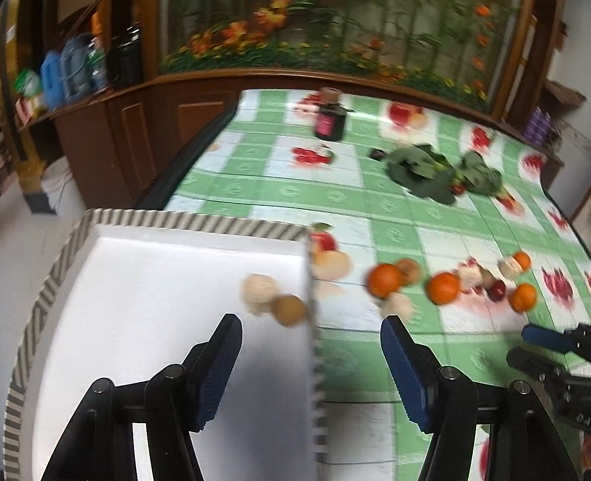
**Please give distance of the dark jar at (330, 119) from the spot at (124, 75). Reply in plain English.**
A straight line from the dark jar at (330, 119) to the spot at (124, 75) would be 114.3 centimeters long.

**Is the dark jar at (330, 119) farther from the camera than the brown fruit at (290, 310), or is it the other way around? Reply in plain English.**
When the dark jar at (330, 119) and the brown fruit at (290, 310) are compared by camera distance, the farther is the dark jar.

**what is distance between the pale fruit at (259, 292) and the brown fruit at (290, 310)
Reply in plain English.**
Straight-line distance, the pale fruit at (259, 292) to the brown fruit at (290, 310): 2.6 centimeters.

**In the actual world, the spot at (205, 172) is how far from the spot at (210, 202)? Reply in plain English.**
From the spot at (205, 172) to the spot at (210, 202) it is 6.6 centimeters.

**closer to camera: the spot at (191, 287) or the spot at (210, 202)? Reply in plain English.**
Comparing the spot at (191, 287) with the spot at (210, 202), the nearer to the camera is the spot at (191, 287).

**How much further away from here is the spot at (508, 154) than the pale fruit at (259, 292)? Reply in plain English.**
The additional distance from the camera to the spot at (508, 154), beyond the pale fruit at (259, 292), is 28.1 centimeters.

